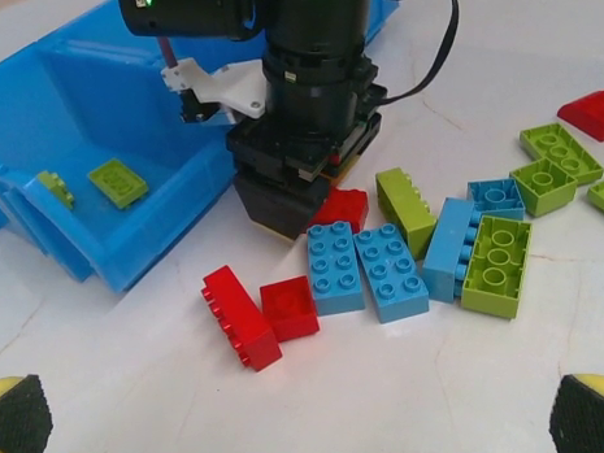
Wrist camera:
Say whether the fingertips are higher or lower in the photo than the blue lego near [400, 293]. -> The fingertips are lower in the photo.
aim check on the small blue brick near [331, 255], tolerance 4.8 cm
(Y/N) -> N
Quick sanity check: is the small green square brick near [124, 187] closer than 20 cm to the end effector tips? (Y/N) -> N
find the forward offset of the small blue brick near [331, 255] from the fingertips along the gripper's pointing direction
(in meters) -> That'd be 0.230 m.
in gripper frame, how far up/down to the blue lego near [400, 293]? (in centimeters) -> You'd move 10.8 cm down.
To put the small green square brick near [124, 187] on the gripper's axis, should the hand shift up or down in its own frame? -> It's down in the gripper's frame.
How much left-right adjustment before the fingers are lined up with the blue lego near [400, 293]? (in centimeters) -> About 6.6 cm right.
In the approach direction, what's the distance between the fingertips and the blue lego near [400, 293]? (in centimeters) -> It's 19.0 cm.
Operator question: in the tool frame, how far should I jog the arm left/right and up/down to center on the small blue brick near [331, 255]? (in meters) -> Go 0.026 m right and 0.104 m down.
